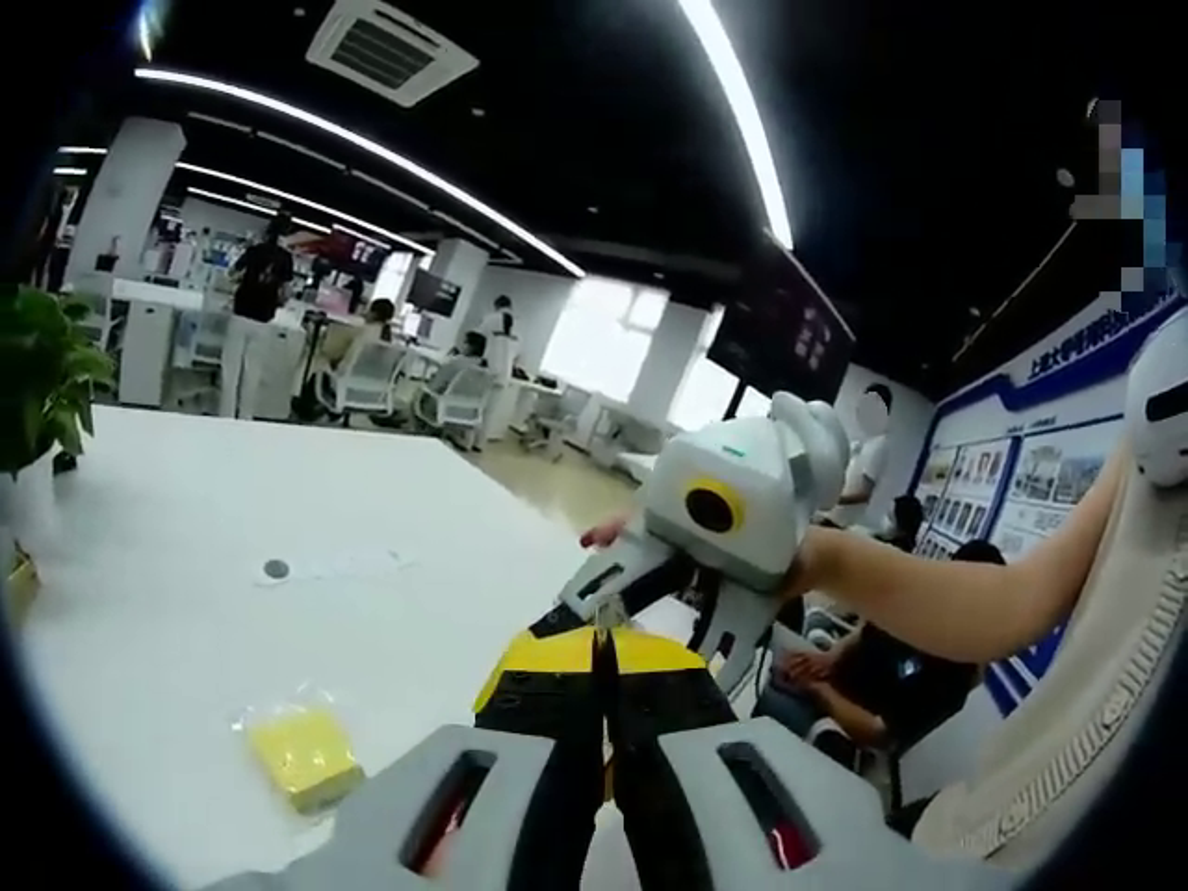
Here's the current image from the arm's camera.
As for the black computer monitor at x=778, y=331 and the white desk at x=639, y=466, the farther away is the white desk.
